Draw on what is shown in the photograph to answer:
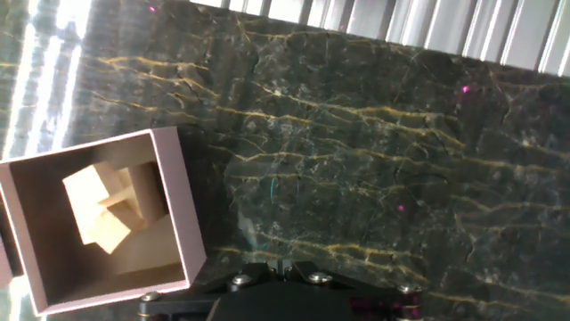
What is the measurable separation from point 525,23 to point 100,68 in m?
0.430

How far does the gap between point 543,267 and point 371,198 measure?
0.197 m

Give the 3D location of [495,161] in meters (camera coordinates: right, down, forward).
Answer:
(0.214, 0.005, 0.416)

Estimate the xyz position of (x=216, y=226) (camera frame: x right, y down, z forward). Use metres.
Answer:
(-0.076, 0.074, 0.429)

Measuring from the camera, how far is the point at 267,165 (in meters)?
0.421

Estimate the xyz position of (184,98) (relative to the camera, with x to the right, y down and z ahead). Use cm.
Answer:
(-10.6, -6.0, 41.5)

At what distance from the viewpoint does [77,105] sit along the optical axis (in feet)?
1.370

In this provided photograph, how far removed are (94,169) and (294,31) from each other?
0.745ft

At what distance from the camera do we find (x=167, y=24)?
40.7cm

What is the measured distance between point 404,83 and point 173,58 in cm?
23.7

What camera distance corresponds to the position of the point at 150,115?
0.418 meters

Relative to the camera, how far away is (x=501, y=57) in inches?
15.97

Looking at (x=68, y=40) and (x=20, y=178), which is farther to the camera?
(x=68, y=40)

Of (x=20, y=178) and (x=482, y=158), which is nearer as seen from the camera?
(x=20, y=178)

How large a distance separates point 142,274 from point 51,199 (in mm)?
122

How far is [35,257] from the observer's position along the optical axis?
1.241 feet

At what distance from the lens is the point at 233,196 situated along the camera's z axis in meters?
0.426

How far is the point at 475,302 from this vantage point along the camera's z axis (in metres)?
0.432

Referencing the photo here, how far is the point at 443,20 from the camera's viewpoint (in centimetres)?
40.4

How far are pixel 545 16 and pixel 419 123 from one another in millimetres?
162
